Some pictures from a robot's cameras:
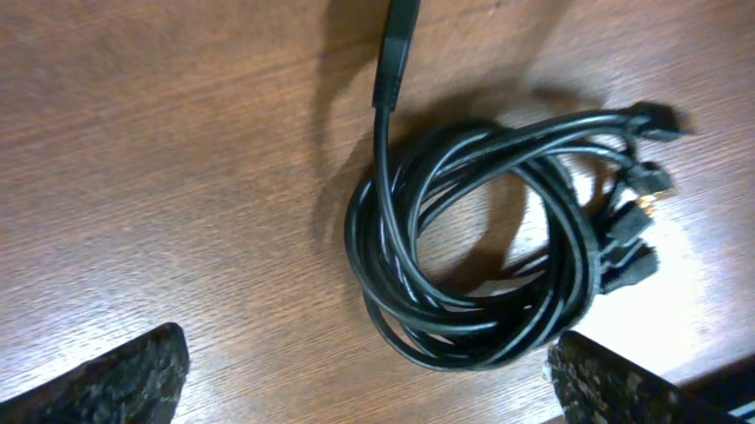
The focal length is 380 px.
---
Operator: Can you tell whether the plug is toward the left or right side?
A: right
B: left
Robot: A
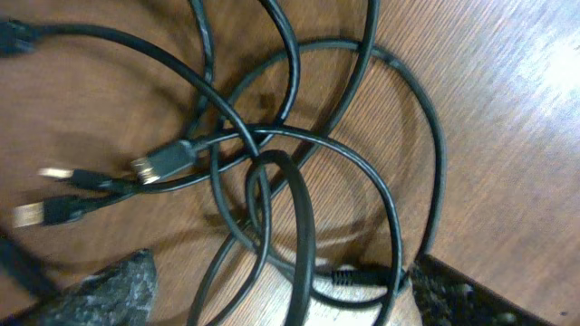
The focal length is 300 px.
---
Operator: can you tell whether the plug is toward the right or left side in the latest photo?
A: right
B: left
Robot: B
